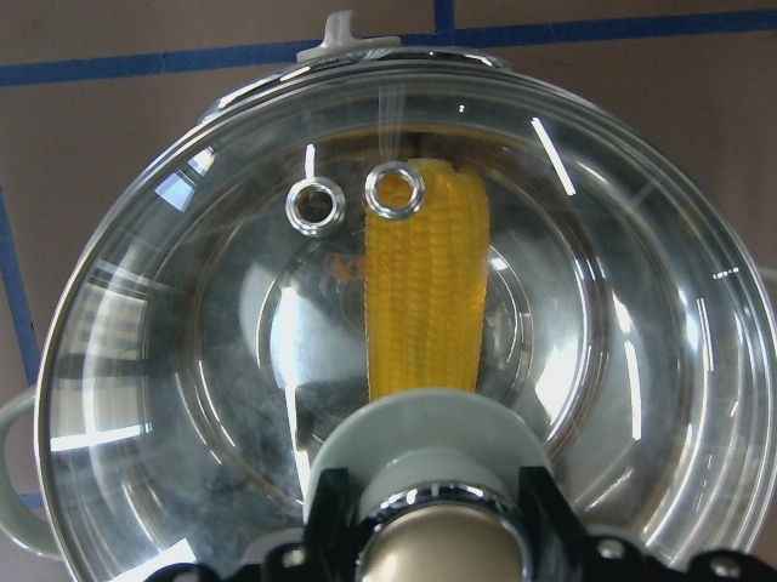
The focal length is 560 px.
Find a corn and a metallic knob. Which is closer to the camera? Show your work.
Corn: pixel (424, 291), depth ≈ 21.2 cm
Metallic knob: pixel (444, 552), depth ≈ 12.4 cm
Compare the depths: 12.4 < 21.2
Closer to the camera: metallic knob
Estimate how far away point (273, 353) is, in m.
0.238
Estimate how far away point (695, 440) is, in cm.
20.4
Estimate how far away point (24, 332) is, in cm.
30.7
